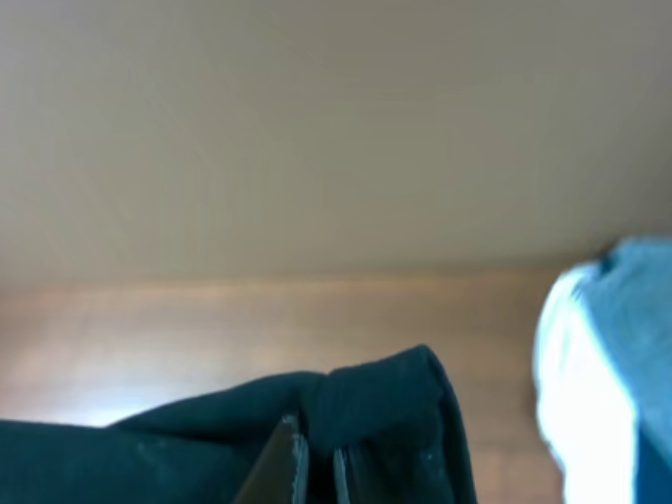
Looking through the camera, the point at <88, 316> is about 89cm away.
By my estimate, the point at <299, 304> is 81cm from the camera.
Straight-line distance, the point at <338, 33> to the point at <470, 5>: 13cm.
Measured point to point, the point at <456, 148> and the point at <88, 316> are 70cm apart.
Between the point at <470, 5> and the point at <134, 216>, the lens is nearest to the point at <470, 5>.
